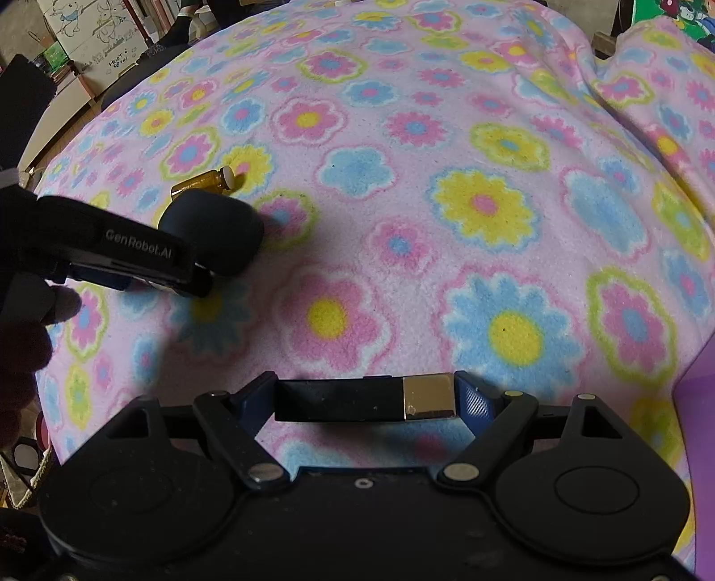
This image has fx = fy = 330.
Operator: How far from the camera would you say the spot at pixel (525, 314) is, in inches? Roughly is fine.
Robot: 6
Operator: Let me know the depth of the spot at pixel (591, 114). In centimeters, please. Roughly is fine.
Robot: 24
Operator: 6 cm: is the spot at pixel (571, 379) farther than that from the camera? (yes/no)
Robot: yes
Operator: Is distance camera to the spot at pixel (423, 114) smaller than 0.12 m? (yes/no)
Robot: no
